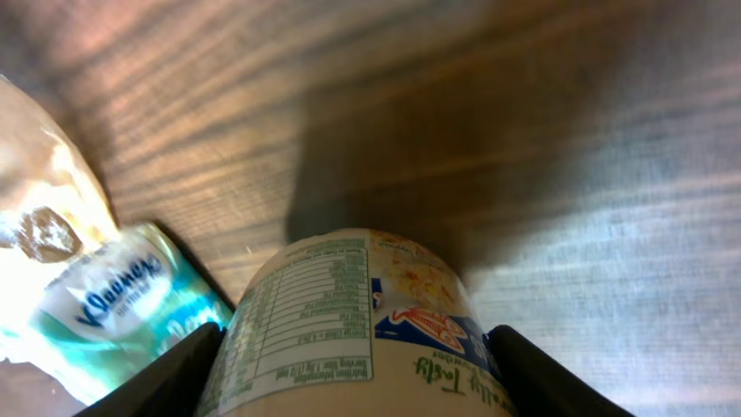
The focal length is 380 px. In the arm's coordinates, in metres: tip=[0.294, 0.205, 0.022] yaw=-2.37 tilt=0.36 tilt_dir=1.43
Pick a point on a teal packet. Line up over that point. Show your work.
Teal packet: at (130, 299)
Where the gripper would land: (394, 262)
Offset right in the picture ≈ -0.085 m
Offset up in the picture ≈ -0.017 m
Picture right, in the arm's axes = (cos(yaw), sin(yaw)) = (cos(-2.37), sin(-2.37)) = (-0.717, -0.697)
Picture up, in the arm's axes = (-sin(yaw), cos(yaw)) = (0.697, -0.717)
Move = offset right * picture right + offset up * picture up = -0.085 * (-0.717, -0.697) + (-0.017) * (0.697, -0.717) = (0.049, 0.071) m
New position = tip + move = (0.294, 0.205) + (0.049, 0.071) = (0.343, 0.276) m
Length of the move = sqrt(0.049^2 + 0.071^2) = 0.086 m
Lined up before moving (within 0.02 m)? 0.086 >= 0.02, so no
